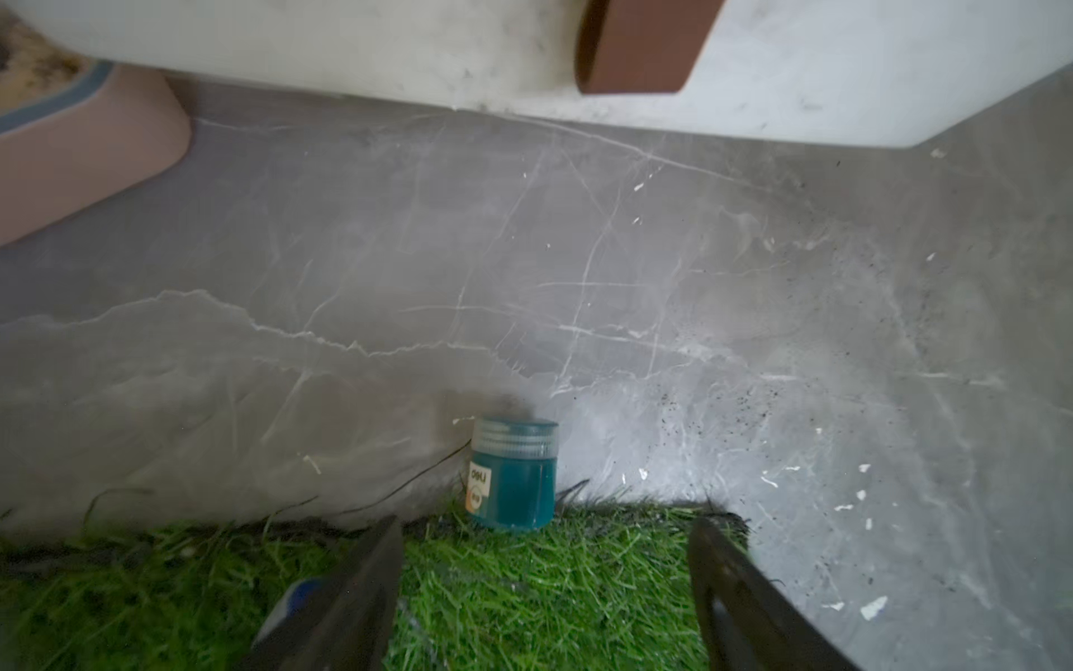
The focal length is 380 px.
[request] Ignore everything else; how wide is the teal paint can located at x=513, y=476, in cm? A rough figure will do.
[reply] about 3 centimetres
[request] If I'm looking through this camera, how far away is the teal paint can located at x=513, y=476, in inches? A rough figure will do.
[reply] about 5 inches
